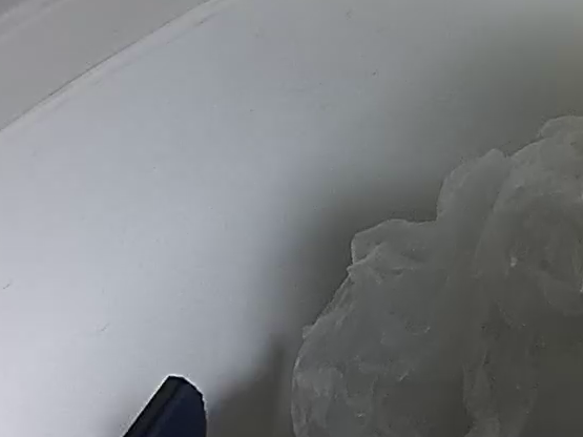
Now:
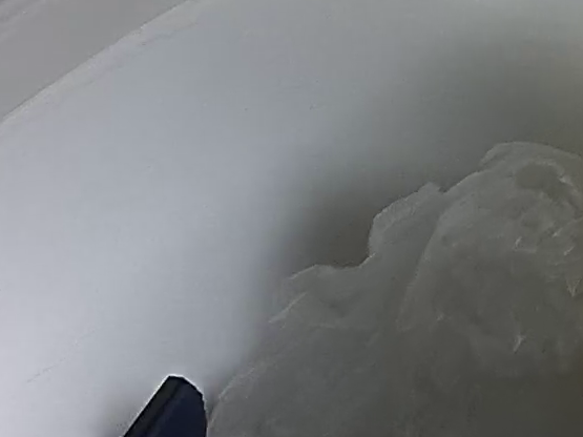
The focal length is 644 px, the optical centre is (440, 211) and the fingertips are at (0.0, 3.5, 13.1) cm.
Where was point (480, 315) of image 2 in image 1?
[549, 261]
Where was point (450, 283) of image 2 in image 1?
[521, 231]
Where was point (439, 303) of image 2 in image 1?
[511, 249]
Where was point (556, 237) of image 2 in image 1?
out of view
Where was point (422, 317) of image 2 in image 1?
[495, 263]
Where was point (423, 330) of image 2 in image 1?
[496, 275]
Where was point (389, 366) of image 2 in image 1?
[462, 309]
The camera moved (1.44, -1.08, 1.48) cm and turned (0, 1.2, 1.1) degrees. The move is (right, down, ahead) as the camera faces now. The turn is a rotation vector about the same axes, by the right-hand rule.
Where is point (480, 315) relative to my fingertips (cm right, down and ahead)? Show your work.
In image 1: (549, 261)
Lens distortion: small
With the camera's turn undone = (549, 261) rotated by (0, -1.2, -1.1) degrees = (536, 259)
Disparity in x = 536 - 480 = 56 px
Pixels from centre = 536 - 440 = 96 px
Depth = (focal length · move right - pixels from centre · move ahead) / disparity = (644 · 1.44 - 96 · 1.48) / 56 = (927.36 - 142.08) / 56 = 785.28 / 56 = 14.0 cm
Right of the camera = (x - centre x) · depth / focal length = (480 - 440) · 14.0 / 644 = 0.9 cm
Down from the camera = (y - centre y) · depth / focal length = (315 - 211) · 14.0 / 644 = 2.3 cm
From the fingertips = (right, down, depth) - fingertips = (0.9, 2.3, 14.0) - (0.0, 3.5, 13.1) = (0.9, -1.2, 0.9) cm
Is that point where the fingertips would close? maybe
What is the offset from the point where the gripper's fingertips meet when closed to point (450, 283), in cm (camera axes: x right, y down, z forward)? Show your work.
In image 1: (521, 231)
Lens distortion: small
With the camera's turn undone = (521, 231) rotated by (0, -1.2, -1.1) degrees = (508, 230)
Disparity in x = 508 - 450 = 58 px
Pixels from centre = 508 - 440 = 68 px
Depth = (focal length · move right - pixels from centre · move ahead) / disparity = (644 · 1.44 - 68 · 1.48) / 58 = (927.36 - 100.64) / 58 = 826.72 / 58 = 14.3 cm
Right of the camera = (x - centre x) · depth / focal length = (450 - 440) · 14.3 / 644 = 0.2 cm
Down from the camera = (y - centre y) · depth / focal length = (283 - 211) · 14.3 / 644 = 1.6 cm
From the fingertips = (right, down, depth) - fingertips = (0.2, 1.6, 14.3) - (0.0, 3.5, 13.1) = (0.2, -1.9, 1.2) cm
Is that point where the fingertips would close? no
